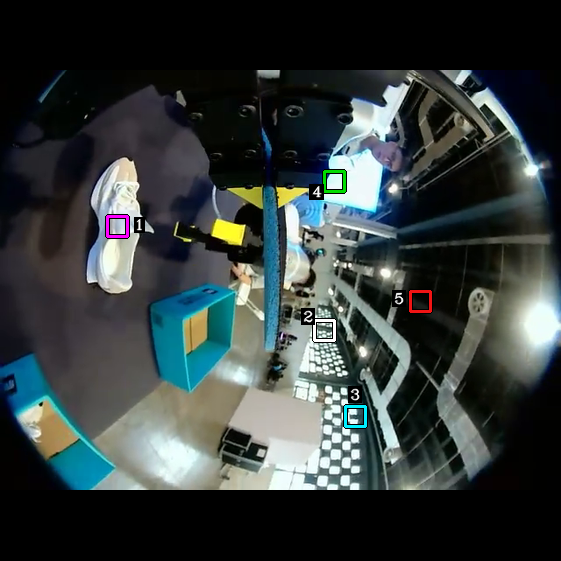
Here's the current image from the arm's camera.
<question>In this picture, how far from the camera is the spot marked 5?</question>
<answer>Close to 424 cm.</answer>
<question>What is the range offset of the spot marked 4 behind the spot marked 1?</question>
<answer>Around 143 cm deeper.</answer>
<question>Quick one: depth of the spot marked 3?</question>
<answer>Close to 484 cm.</answer>
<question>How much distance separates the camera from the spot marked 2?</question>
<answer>804 cm or so.</answer>
